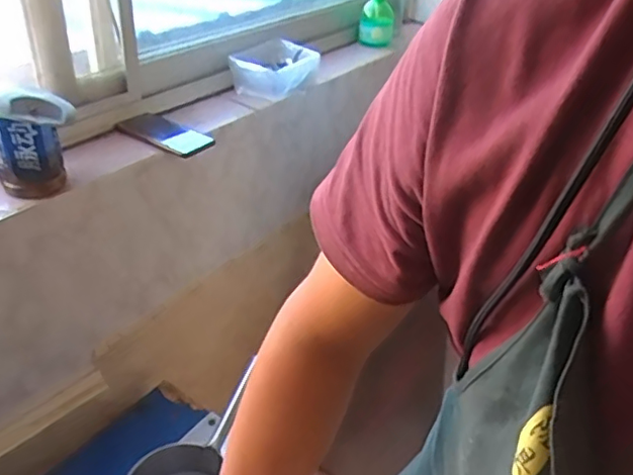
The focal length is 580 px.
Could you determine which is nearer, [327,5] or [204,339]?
[204,339]

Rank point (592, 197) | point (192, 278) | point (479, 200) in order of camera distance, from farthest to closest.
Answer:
point (192, 278), point (479, 200), point (592, 197)

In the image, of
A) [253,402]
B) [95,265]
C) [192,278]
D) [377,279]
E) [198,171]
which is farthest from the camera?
[192,278]

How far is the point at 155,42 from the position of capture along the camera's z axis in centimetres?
101.5

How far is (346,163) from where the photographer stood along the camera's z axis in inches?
14.94

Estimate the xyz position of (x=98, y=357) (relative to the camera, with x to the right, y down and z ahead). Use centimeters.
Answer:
(-37.9, 20.9, 101.3)

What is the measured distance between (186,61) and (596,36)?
3.054 feet

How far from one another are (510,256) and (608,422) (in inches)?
3.34

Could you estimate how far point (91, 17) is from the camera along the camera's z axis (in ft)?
3.123

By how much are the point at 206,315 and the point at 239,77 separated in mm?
485

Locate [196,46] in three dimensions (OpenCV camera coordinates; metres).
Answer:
(-0.224, -0.357, 1.090)

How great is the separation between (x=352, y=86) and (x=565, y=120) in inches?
45.10

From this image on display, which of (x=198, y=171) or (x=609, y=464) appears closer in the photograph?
(x=609, y=464)

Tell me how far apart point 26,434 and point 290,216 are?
2.197ft

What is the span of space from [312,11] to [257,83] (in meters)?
0.347

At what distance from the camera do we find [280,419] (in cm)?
45.0

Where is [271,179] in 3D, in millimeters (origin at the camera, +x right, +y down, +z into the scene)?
(-94, -122, 1216)

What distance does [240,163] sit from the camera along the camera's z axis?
1.102 metres

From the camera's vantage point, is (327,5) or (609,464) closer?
(609,464)

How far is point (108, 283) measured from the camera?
0.964m

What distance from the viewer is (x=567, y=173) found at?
0.255 meters

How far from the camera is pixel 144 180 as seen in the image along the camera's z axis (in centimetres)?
91.9

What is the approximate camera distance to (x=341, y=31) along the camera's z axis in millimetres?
1425
